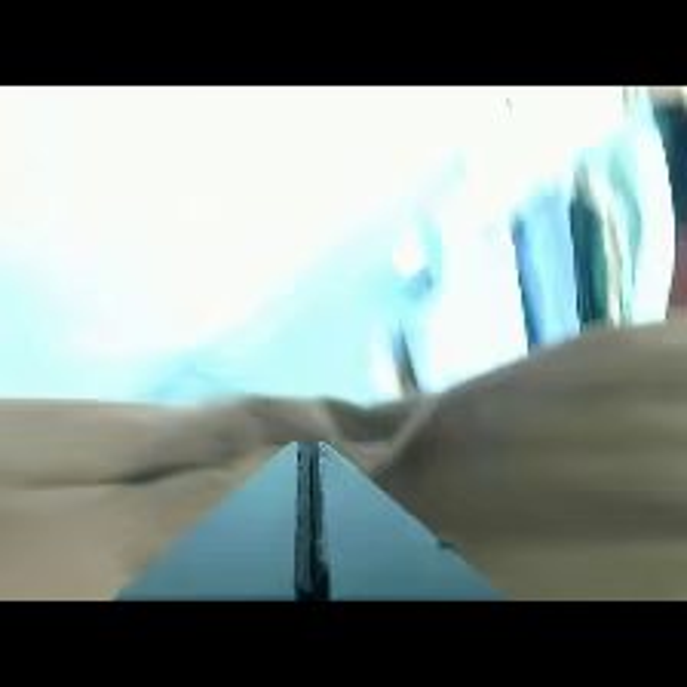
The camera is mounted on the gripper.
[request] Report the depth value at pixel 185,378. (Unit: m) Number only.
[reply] 0.393
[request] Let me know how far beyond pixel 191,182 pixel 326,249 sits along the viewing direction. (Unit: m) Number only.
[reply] 0.109
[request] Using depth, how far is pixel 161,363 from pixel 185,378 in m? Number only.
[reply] 0.019
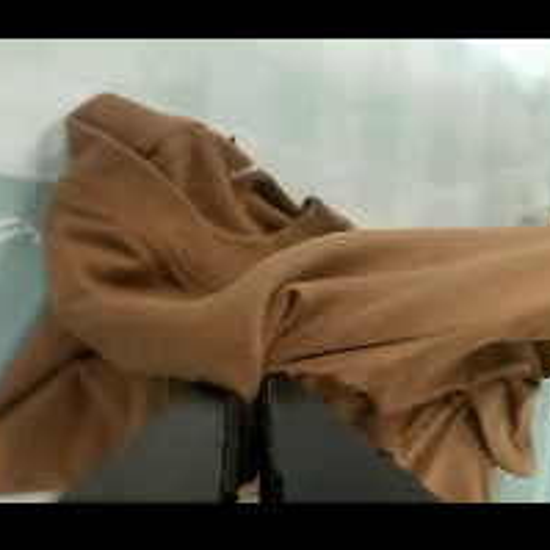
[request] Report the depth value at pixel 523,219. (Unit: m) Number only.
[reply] 0.563
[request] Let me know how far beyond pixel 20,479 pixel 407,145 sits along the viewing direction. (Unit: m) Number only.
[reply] 0.196
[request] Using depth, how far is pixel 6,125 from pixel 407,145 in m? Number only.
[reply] 0.265
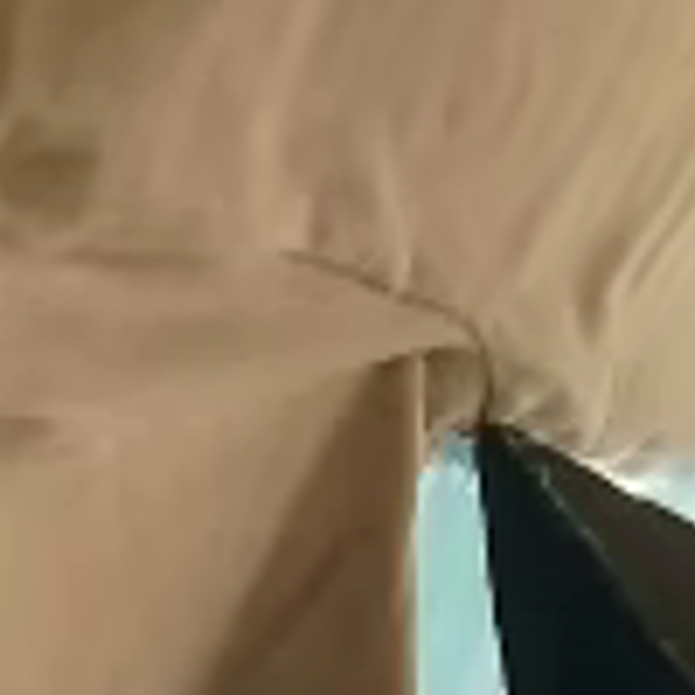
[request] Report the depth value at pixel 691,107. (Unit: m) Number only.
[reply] 0.440
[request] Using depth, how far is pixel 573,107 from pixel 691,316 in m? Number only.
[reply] 0.152
